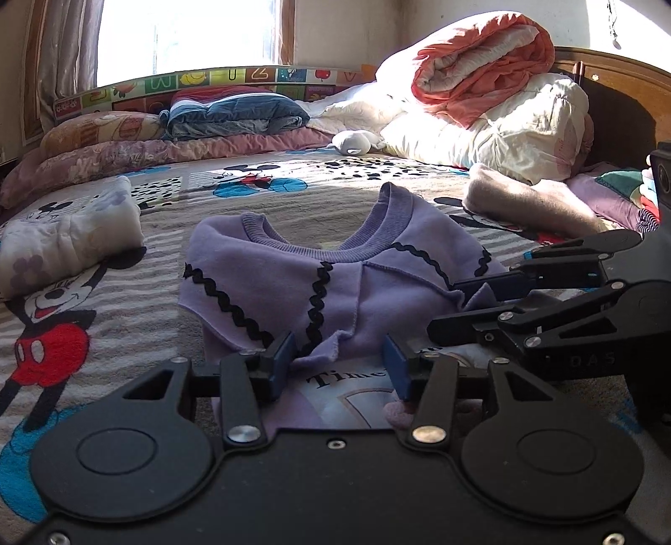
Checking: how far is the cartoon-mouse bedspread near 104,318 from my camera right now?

Close to 19.9 cm.

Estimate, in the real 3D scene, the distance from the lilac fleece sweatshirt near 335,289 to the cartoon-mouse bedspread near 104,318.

I'd say 19.1 cm.

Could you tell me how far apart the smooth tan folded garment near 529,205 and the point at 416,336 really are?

About 37.4 cm, straight-line.

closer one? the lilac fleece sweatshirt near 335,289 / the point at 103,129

The lilac fleece sweatshirt near 335,289.

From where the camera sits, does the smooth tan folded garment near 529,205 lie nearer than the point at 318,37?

Yes.

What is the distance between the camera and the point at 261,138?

I'd say 107.1 cm.

